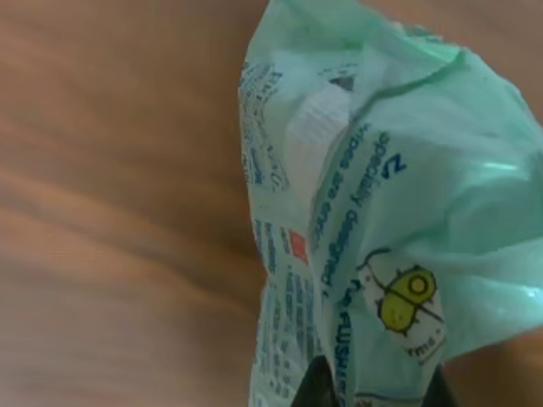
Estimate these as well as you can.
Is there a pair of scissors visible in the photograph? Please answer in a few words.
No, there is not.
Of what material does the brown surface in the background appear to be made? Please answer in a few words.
Wood, or a wood-like material.
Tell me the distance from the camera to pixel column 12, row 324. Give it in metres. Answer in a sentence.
The camera sees pixel column 12, row 324 at a depth of 0.205 m.
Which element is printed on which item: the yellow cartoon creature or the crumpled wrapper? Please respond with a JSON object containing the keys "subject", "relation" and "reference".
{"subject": "yellow cartoon creature", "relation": "on", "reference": "crumpled wrapper"}
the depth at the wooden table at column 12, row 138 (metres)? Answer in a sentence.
The wooden table at column 12, row 138 is at a depth of 0.219 m.
